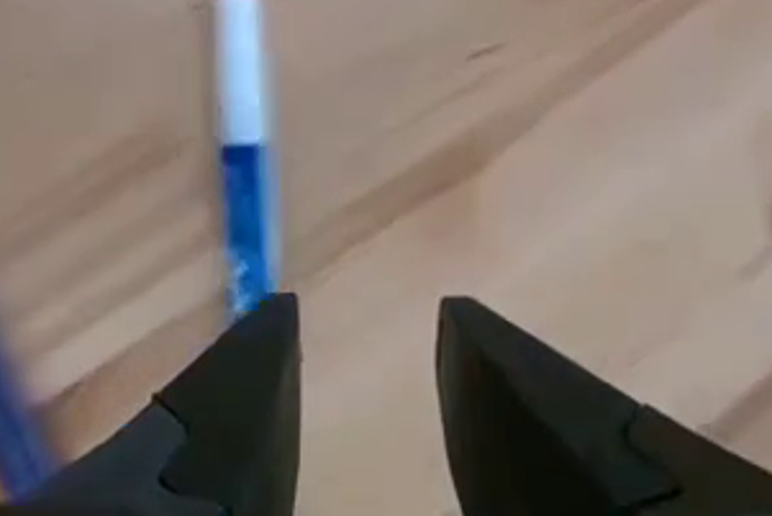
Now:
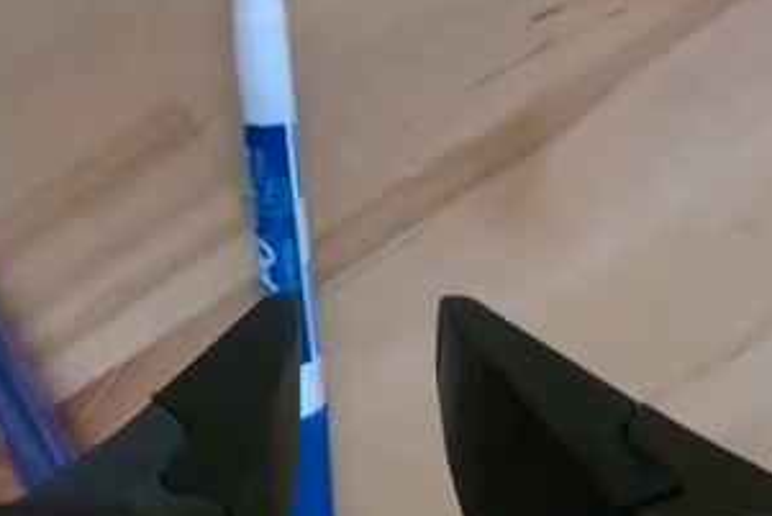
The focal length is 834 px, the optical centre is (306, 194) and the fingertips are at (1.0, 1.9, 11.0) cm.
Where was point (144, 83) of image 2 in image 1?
[128, 107]
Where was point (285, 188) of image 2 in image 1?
[257, 203]
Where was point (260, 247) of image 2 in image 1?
[232, 258]
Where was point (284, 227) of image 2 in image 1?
[254, 239]
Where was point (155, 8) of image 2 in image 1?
[142, 40]
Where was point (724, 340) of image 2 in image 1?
[625, 348]
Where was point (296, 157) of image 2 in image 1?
[266, 176]
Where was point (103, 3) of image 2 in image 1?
[97, 31]
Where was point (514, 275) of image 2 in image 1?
[449, 288]
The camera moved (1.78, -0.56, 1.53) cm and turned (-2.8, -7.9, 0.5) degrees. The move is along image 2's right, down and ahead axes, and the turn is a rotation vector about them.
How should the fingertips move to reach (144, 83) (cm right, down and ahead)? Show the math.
Same point in image 1: (128, 107)
Lens distortion: small
Without the rotation = (128, 107) rotated by (2.8, 7.9, -0.5) degrees = (244, 69)
Parallax in x = 244 - 144 = 100 px
Pixels from centre = 244 - 306 = -62 px
Depth = (focal length × move right - pixels from centre × move ahead) / parallax = (834 × 1.78 - (-62) × 1.53) / 100 = (1484.52 - (-94.86)) / 100 = 1579.38 / 100 = 15.8 cm
Right of the camera = (x - centre x) × depth / focal length = (144 - 306) × 15.8 / 834 = -3.1 cm
Down from the camera = (y - centre y) × depth / focal length = (83 - 194) × 15.8 / 834 = -2.1 cm
From the fingertips = (right, down, depth) - fingertips = (-3.1, -2.1, 15.8) - (1.0, 1.9, 11.0) = (-4.1, -4.0, 4.8) cm
Would the fingertips close on that exact spot? no
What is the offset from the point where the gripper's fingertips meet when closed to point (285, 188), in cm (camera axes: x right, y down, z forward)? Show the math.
Same point in image 1: (257, 203)
Lens distortion: small
Without the rotation = (257, 203) rotated by (2.8, 7.9, -0.5) degrees = (372, 162)
Parallax in x = 372 - 285 = 87 px
Pixels from centre = 372 - 306 = 66 px
Depth = (focal length × move right - pixels from centre × move ahead) / parallax = (834 × 1.78 - 66 × 1.53) / 87 = (1484.52 - 100.98) / 87 = 1383.54 / 87 = 15.9 cm
Right of the camera = (x - centre x) × depth / focal length = (285 - 306) × 15.9 / 834 = -0.4 cm
Down from the camera = (y - centre y) × depth / focal length = (188 - 194) × 15.9 / 834 = -0.1 cm
From the fingertips = (right, down, depth) - fingertips = (-0.4, -0.1, 15.9) - (1.0, 1.9, 11.0) = (-1.4, -2.0, 4.9) cm
Would the fingertips close on that exact spot? no
